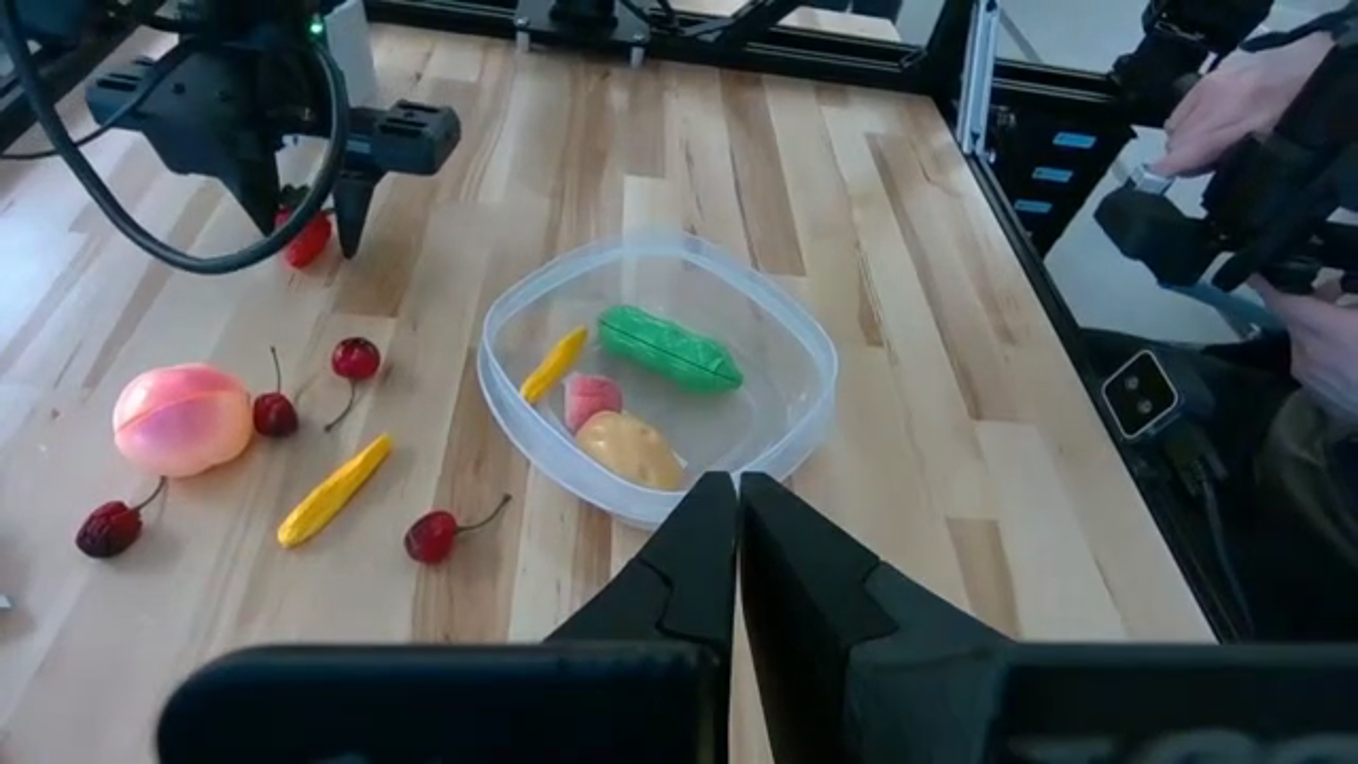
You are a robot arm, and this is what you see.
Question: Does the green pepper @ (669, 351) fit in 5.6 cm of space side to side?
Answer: yes

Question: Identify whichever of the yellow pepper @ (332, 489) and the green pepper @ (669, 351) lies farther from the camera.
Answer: the green pepper

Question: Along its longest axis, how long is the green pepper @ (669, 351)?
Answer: 9.1 cm

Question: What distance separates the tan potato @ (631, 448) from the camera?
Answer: 34.9 cm

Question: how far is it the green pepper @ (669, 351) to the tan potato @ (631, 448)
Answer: 7.0 cm

